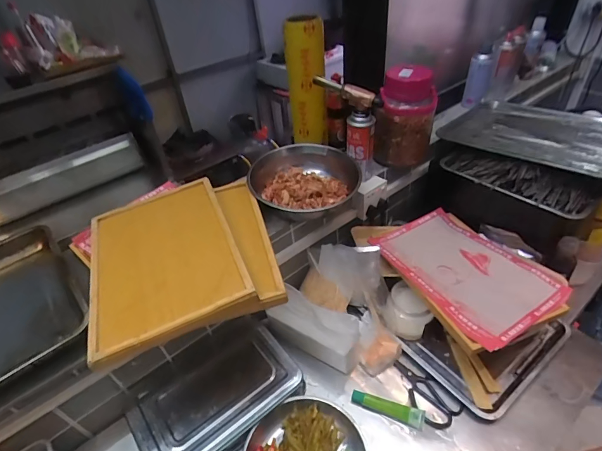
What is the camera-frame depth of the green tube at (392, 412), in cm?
75.2
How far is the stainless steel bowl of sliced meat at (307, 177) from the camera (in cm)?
91.2
